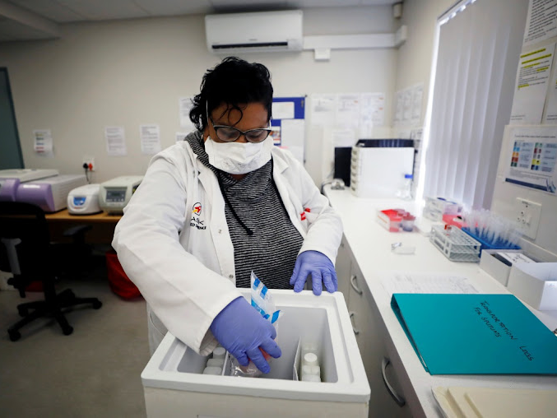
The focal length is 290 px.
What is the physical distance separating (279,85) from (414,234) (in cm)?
189

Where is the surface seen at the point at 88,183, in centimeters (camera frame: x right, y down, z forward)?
(-197, -27, 291)

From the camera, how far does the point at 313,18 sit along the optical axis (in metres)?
2.50

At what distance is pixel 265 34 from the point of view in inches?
93.0

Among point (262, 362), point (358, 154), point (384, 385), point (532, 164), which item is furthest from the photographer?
point (358, 154)

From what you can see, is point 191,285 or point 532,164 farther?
point 532,164

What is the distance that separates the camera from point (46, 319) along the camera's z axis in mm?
2171

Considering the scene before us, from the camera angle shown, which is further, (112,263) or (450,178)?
(112,263)

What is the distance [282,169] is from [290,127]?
1.75 meters

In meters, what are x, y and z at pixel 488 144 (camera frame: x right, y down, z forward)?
(1.02, -0.32, 1.42)

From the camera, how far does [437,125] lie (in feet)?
6.26

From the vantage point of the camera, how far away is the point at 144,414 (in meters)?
1.47

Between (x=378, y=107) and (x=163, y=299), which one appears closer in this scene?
(x=163, y=299)

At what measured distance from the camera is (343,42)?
98.6 inches

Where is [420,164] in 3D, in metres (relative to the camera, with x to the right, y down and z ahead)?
(1.02, -0.32, 2.09)

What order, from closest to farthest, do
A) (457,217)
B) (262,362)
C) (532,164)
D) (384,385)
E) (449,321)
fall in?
(262,362)
(449,321)
(384,385)
(532,164)
(457,217)

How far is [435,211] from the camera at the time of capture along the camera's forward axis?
168 centimetres

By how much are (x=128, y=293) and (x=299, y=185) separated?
2.01 m

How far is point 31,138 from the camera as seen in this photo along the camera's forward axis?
2906 millimetres

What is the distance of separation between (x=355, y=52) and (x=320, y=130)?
0.72m

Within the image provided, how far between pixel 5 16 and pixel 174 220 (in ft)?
8.65

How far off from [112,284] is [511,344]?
8.94ft

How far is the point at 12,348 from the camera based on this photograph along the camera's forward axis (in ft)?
6.11
